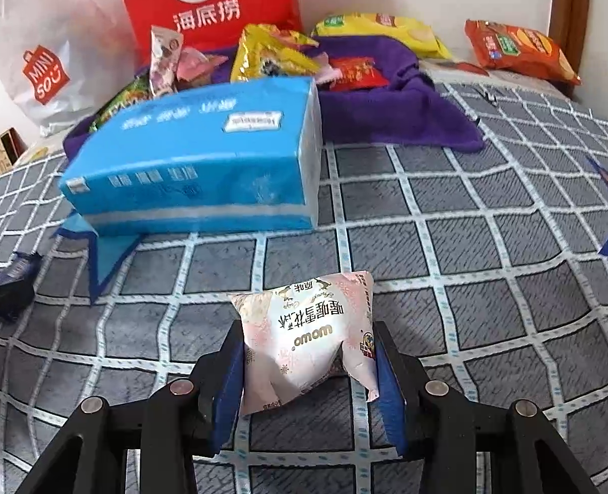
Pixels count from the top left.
1. Is the surface at (345, 221) more than 31 cm from where the picture was taken? (yes/no)
No
2. From the surface at (345, 221), how far is the surface at (282, 113)? No need to be exact.
7 cm
3. Compare the surface at (282, 113) with the surface at (209, 247): which one is closer to the camera?
The surface at (282, 113)
4. closer to camera: the surface at (304, 97) or the surface at (486, 86)?
The surface at (304, 97)
5. How far is the surface at (486, 86) from the surface at (220, 126)? No need to be exact.
28 cm
6. Please report the distance between the lens and the surface at (220, 126). No need to be exact.
14 cm
